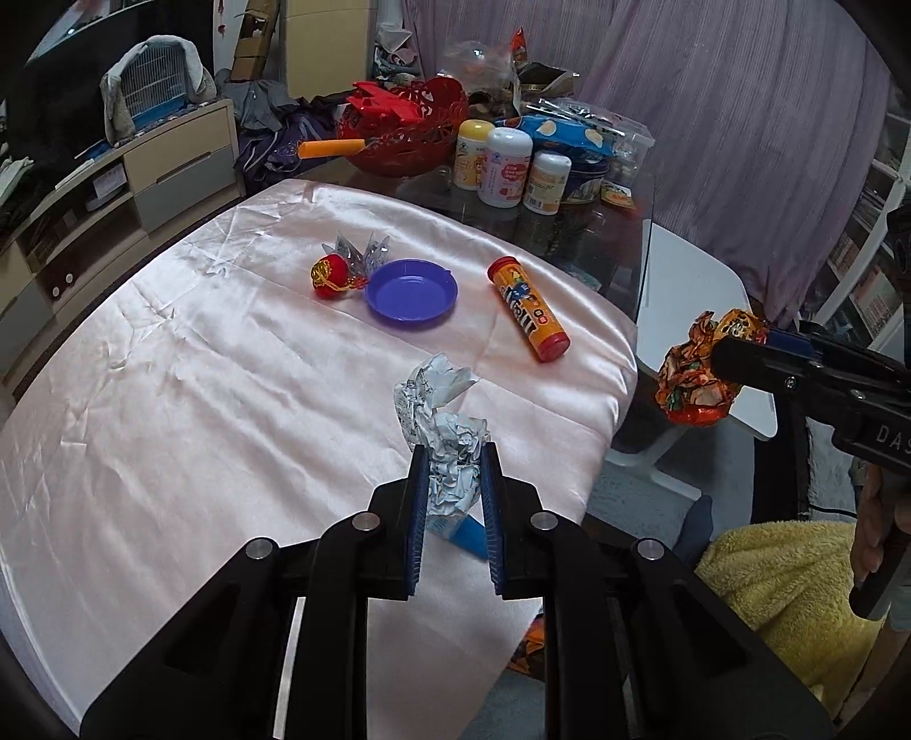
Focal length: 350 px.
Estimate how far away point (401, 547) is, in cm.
7.3
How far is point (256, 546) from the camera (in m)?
0.063
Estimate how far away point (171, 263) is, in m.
0.304
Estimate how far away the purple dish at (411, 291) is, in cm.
29.7
